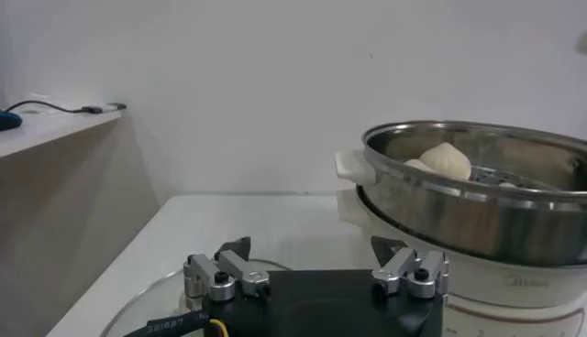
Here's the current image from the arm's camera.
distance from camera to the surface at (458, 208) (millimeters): 275
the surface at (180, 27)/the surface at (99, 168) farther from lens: surface at (99, 168)
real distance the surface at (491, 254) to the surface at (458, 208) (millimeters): 52
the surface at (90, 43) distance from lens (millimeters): 628
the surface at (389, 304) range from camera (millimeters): 143
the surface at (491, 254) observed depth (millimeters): 273
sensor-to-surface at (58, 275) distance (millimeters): 840
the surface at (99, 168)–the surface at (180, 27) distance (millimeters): 393
